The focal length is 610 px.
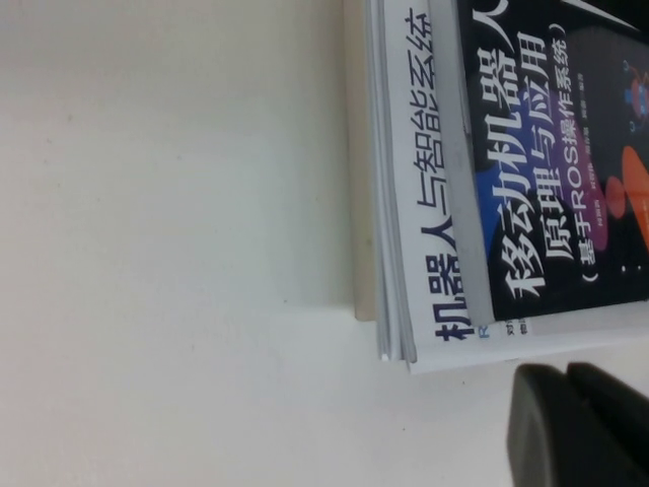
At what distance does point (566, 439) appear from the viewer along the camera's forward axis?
0.273ft

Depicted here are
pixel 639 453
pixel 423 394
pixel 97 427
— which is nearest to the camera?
pixel 639 453

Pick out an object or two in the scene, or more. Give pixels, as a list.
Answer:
- stacked books (548, 172)

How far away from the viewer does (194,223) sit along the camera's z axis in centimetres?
28.1

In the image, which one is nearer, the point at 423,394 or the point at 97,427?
the point at 97,427

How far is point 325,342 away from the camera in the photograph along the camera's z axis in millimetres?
306

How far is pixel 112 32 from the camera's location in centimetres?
27.4

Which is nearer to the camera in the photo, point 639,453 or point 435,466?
point 639,453

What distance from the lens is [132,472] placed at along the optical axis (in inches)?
9.78

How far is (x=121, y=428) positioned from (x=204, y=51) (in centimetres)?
17.8

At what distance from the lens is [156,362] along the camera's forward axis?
0.856 ft

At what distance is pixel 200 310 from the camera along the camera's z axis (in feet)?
0.90

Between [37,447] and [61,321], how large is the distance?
48mm

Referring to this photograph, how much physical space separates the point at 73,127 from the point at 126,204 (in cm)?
3.8

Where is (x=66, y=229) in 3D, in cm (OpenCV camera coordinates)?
(-10.3, -0.9, 24.9)

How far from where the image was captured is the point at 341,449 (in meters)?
0.30

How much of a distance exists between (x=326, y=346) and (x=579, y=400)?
0.711ft

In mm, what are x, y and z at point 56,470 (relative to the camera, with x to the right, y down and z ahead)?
(-100, 83, 234)
